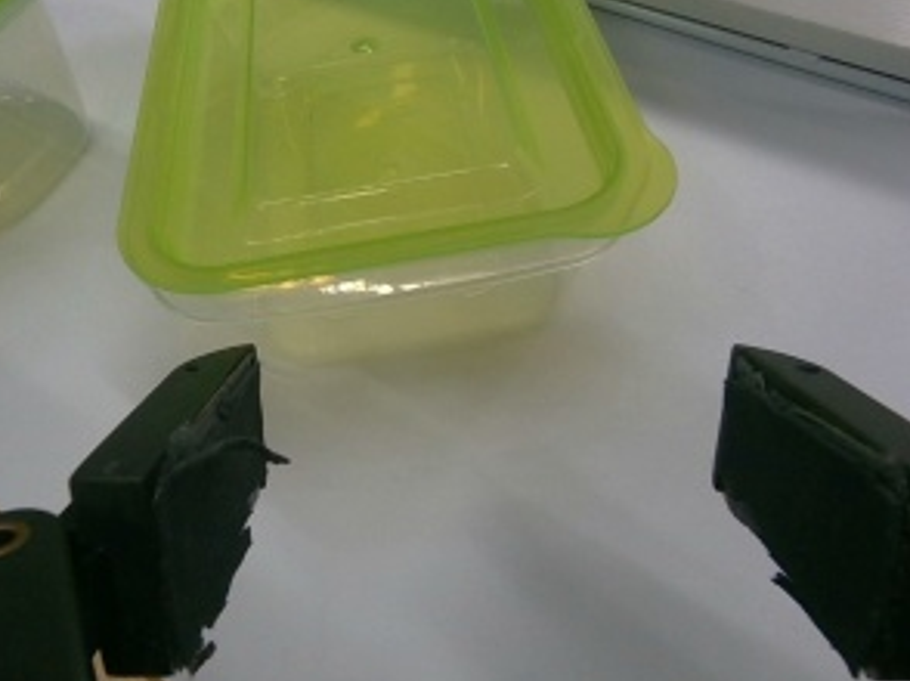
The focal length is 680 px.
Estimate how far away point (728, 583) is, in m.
0.139
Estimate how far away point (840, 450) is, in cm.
7.3
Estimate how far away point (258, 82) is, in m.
0.233
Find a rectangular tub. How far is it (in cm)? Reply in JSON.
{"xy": [382, 150], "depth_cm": 21.0}
